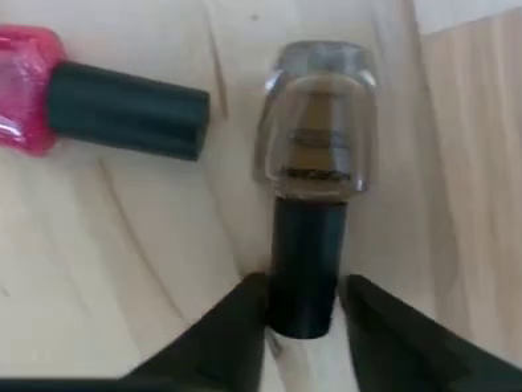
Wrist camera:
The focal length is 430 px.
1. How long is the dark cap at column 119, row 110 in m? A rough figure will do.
approximately 0.03 m
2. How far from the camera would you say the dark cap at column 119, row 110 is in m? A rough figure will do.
approximately 0.09 m
